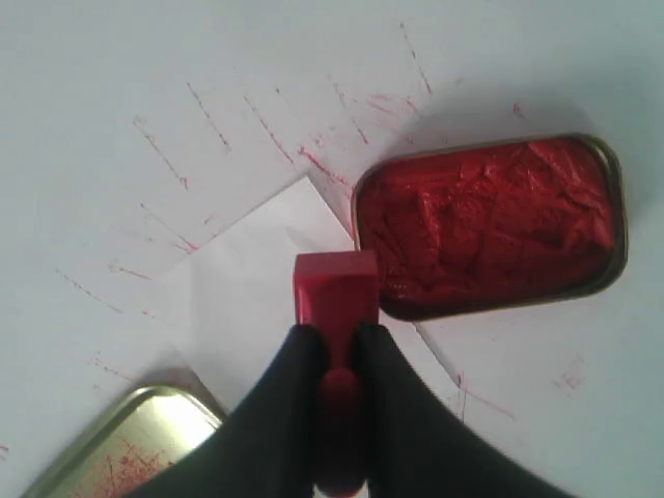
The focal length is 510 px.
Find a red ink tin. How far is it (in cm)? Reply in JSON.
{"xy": [493, 222], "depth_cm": 26.3}
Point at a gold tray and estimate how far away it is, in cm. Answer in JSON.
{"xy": [126, 451], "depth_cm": 26.7}
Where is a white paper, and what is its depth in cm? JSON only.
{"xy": [250, 301], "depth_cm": 26.6}
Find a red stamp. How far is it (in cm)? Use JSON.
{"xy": [334, 301], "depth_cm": 11.1}
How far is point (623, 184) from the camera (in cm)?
26.8
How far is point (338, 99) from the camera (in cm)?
25.8
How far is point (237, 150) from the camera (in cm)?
26.0
